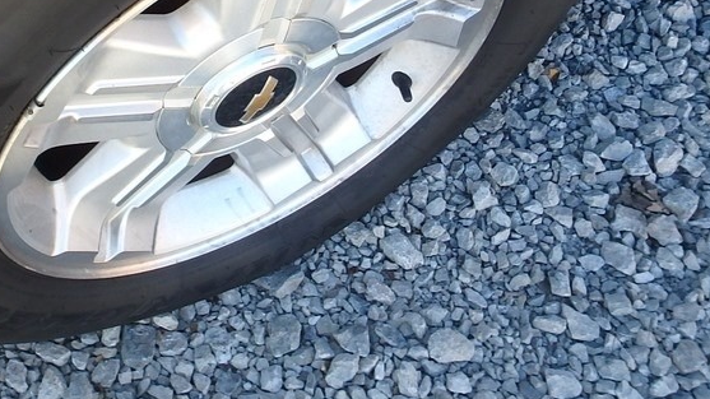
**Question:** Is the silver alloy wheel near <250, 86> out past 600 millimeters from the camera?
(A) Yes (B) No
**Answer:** (A)

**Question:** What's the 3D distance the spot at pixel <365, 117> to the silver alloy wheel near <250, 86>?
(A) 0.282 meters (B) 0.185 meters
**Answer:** (B)

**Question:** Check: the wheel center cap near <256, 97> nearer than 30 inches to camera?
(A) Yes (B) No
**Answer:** (B)

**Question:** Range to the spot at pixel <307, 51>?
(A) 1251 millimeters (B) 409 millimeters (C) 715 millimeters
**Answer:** (A)

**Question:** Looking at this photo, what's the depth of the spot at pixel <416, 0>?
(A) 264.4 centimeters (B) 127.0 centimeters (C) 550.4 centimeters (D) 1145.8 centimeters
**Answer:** (B)

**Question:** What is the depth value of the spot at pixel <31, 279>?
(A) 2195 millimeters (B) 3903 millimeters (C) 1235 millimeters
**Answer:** (C)

